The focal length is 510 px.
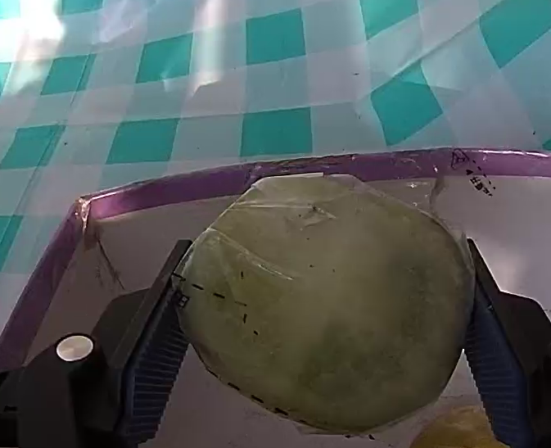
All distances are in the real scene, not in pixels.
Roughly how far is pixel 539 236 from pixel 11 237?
35.3 centimetres

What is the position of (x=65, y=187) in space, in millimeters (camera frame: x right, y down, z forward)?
(-169, -24, 382)

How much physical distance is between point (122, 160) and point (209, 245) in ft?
1.025

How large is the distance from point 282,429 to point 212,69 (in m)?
0.333

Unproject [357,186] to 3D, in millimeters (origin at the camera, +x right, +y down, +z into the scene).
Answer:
(19, -9, 115)

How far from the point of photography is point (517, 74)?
0.917 feet

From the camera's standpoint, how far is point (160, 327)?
9.7 centimetres

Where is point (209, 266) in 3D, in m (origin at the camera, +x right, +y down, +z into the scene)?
(-0.014, 0.009, 0.108)

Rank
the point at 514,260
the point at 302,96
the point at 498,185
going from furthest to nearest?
the point at 302,96 → the point at 514,260 → the point at 498,185

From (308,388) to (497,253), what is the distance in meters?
0.173

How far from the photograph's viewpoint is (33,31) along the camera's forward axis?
512 millimetres

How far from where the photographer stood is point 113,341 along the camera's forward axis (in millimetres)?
90

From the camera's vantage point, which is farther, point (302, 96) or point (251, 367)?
point (302, 96)

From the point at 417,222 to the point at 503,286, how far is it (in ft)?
0.563

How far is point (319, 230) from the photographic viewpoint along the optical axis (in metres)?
0.107

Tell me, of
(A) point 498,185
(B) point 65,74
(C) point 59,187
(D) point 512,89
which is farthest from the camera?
(B) point 65,74

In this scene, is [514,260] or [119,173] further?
[119,173]

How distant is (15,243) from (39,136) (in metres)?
0.130

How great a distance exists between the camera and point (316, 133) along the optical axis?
394 mm

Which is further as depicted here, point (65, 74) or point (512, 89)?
point (65, 74)

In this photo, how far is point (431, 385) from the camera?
9.2cm

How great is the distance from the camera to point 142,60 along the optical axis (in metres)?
0.483

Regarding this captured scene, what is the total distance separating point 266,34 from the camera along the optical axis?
454 millimetres
